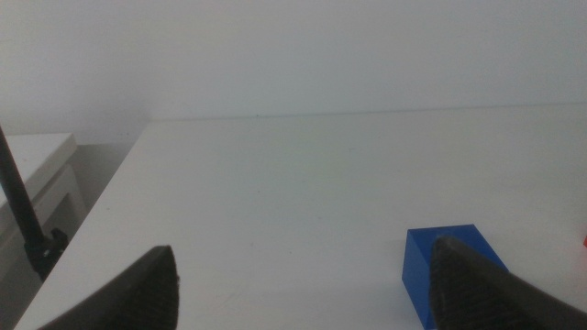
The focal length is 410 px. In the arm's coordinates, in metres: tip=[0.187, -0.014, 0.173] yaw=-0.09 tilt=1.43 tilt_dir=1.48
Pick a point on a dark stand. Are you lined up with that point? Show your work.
Dark stand: pixel (22, 220)
Going straight down, the gripper lands: below the picture
Error right in the picture ≈ -0.280 m
Error up in the picture ≈ 0.259 m
Picture right, in the arm's axes = (cos(yaw), sin(yaw)) = (cos(-0.09), sin(-0.09)) = (0.996, -0.090)
Picture up, in the arm's axes = (-sin(yaw), cos(yaw)) = (0.090, 0.996)
Move = error right · picture right + error up · picture up = -0.280 · (0.996, -0.090) + 0.259 · (0.090, 0.996) = (-0.256, 0.283) m
New position = tip + move = (0.187, -0.014) + (-0.256, 0.283) = (-0.069, 0.269) m
Distance to move = √((-0.256)² + 0.283²) = 0.382 m
Lined up (within 0.02 m)? 0.382 ≥ 0.02, so no
